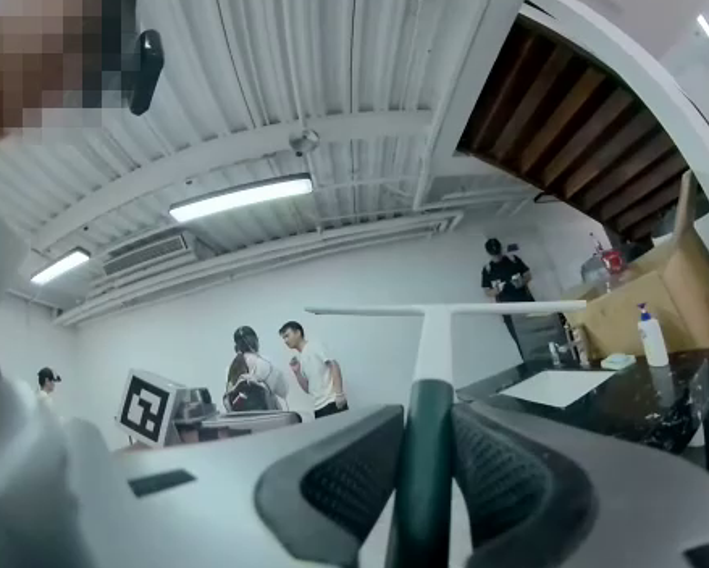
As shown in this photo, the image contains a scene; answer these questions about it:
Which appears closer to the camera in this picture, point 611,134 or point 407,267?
point 611,134

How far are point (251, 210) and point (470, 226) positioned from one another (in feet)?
9.64

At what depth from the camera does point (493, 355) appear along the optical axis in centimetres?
264.4

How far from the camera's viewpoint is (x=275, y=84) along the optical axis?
4.677 feet

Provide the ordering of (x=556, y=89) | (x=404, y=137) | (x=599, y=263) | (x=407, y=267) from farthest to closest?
1. (x=407, y=267)
2. (x=404, y=137)
3. (x=599, y=263)
4. (x=556, y=89)

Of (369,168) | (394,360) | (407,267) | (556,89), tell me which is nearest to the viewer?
(556,89)

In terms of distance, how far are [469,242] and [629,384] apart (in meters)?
3.13

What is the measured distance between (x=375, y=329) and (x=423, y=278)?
925mm

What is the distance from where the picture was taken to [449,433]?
91 mm

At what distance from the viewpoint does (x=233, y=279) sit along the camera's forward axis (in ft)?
10.33

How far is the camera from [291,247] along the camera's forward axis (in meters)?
2.80

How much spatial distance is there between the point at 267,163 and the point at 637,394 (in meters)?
2.69

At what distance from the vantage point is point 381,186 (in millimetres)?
2684

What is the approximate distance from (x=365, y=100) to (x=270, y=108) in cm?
71.2

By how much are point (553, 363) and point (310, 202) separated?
2730 millimetres

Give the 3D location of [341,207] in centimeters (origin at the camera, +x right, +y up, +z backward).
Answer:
(-17.8, 92.9, -295.3)

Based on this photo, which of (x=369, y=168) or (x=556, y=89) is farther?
(x=369, y=168)

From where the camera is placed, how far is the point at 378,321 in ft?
9.66

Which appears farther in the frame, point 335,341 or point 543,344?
point 335,341

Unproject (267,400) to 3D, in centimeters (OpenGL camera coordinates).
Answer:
(-66.6, -83.9, -172.2)

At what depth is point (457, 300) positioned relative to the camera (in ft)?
9.71

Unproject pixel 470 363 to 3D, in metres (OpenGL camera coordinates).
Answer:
(1.375, -0.998, -2.638)

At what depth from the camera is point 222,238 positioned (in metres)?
3.04
